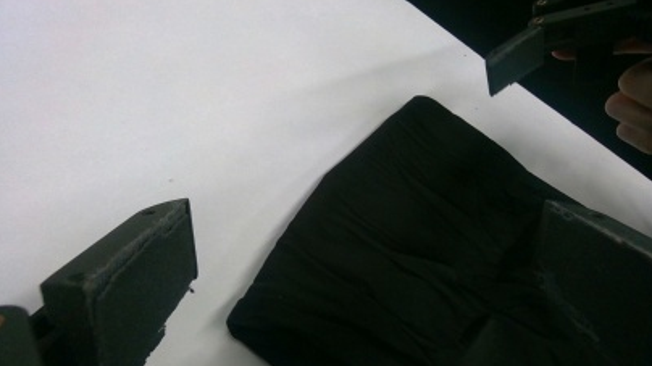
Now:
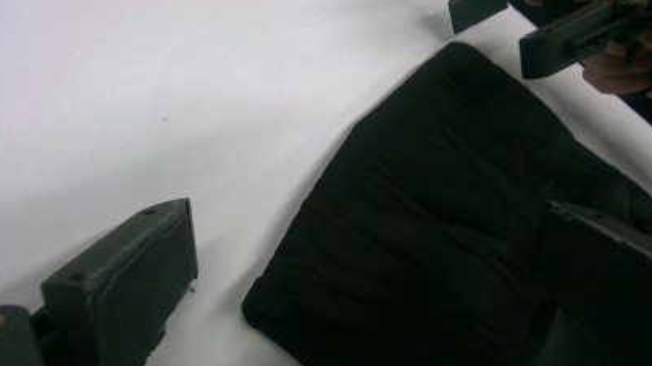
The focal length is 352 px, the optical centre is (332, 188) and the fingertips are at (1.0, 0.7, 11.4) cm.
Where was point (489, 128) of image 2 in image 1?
[447, 170]
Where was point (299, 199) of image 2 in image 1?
[275, 238]
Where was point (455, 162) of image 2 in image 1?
[412, 201]
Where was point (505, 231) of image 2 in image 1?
[455, 258]
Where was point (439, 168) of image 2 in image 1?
[397, 208]
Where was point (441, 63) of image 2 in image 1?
[404, 117]
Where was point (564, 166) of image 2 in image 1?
[518, 198]
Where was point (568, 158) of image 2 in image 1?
[523, 191]
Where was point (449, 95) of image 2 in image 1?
[410, 144]
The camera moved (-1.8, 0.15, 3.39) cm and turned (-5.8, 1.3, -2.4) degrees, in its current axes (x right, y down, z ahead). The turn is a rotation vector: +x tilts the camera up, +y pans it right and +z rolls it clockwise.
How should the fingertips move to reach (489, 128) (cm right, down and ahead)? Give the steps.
Same point in image 1: (447, 170)
Lens distortion: small
With the camera's turn undone = (447, 170) rotated by (5.8, -1.3, 2.4) degrees = (441, 139)
Disparity in x = 441 − 489 = -48 px
Pixels from centre = 441 − 332 = 109 px
Depth = (focal length × move right − pixels from centre × move ahead) ÷ disparity = (352 × (-1.8) − 109 × 3.39) ÷ (-48) = (-633.6 − 369.51) ÷ (-48) = -1003.11 ÷ (-48) = 20.9 cm
Right of the camera = (x − centre x) × depth ÷ focal length = (489 − 332) × 20.9 ÷ 352 = 9.3 cm
Down from the camera = (y − centre y) × depth ÷ focal length = (128 − 188) × 20.9 ÷ 352 = -3.6 cm
From the fingertips = (right, down, depth) − fingertips = (9.3, -3.6, 20.9) − (1.0, 0.7, 11.4) = (8.3, -4.3, 9.5) cm
If I closed now, would that point be between the fingertips? no
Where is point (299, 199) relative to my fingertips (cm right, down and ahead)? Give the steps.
Same point in image 1: (275, 238)
Lens distortion: small
With the camera's turn undone = (275, 238) rotated by (5.8, -1.3, 2.4) degrees = (266, 200)
Disparity in x = 266 − 299 = -33 px
Pixels from centre = 266 − 332 = -66 px
Depth = (focal length × move right − pixels from centre × move ahead) ÷ disparity = (352 × (-1.8) − (-66) × 3.39) ÷ (-33) = (-633.6 − (-223.74)) ÷ (-33) = -409.86 ÷ (-33) = 12.4 cm
Right of the camera = (x − centre x) × depth ÷ focal length = (299 − 332) × 12.4 ÷ 352 = -1.2 cm
Down from the camera = (y − centre y) × depth ÷ focal length = (199 − 188) × 12.4 ÷ 352 = 0.4 cm
From the fingertips = (right, down, depth) − fingertips = (-1.2, 0.4, 12.4) − (1.0, 0.7, 11.4) = (-2.2, -0.3, 1.0) cm
If I closed now, would that point be between the fingertips? maybe
